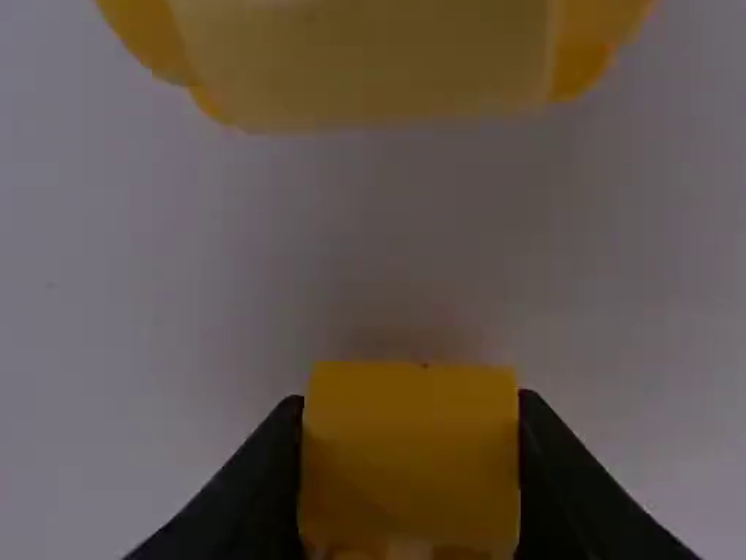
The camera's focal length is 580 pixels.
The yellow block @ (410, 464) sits 16 millimetres from the gripper's fingertips.
